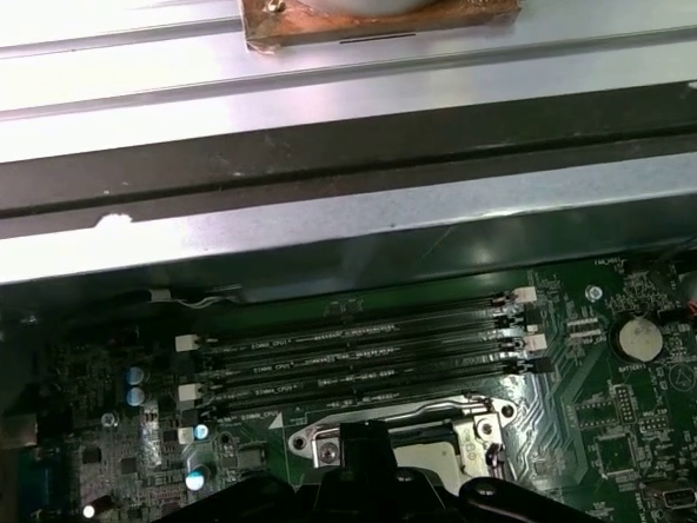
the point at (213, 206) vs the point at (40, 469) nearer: the point at (213, 206)
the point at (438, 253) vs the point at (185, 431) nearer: the point at (438, 253)
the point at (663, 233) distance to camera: 19.7 centimetres
